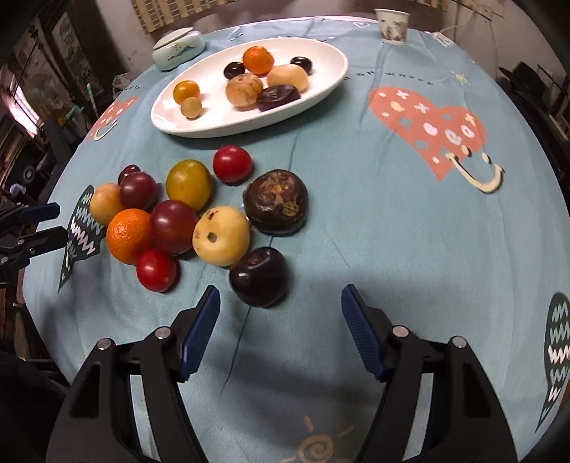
Input: What is the depth value of the point at (125, 98)? (Unit: centimeters) Tell me briefly.
Output: Looks like 33.7 centimetres.
Input: If I'm looking through this camera, how far away is the point at (234, 130)? (Unit: centimeters) Tell me briefly.
Output: The depth is 17.5 centimetres.
Input: what is distance of the point at (182, 199) to the camera
(Unit: centimeters) Tell me briefly.
Output: 15.0 centimetres.
Input: At what distance from the camera does the point at (305, 389) appear? (Unit: centimeters) Tell me briefly.
Output: 10.6 centimetres.
